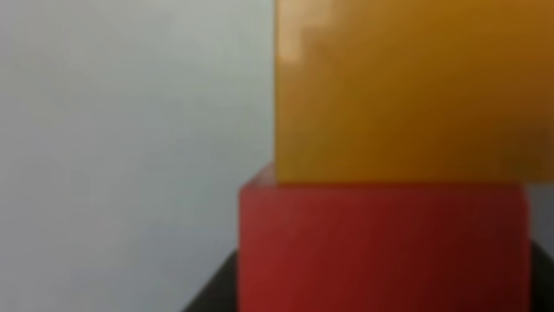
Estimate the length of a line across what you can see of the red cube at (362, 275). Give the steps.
True span: about 3.8 cm
Edges: (238, 275), (529, 275)
Apparent span = 529 - 238 = 291 px
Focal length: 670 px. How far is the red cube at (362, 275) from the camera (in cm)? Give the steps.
Depth = focal length * true span / apparent span = 670 * 3.8 / 291 = 8.7 cm
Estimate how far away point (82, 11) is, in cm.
12.8
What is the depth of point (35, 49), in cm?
12.8
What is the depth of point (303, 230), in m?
0.088
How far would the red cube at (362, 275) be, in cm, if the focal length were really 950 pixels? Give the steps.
Depth = focal length * true span / apparent span = 950 * 3.8 / 291 = 12.4 cm
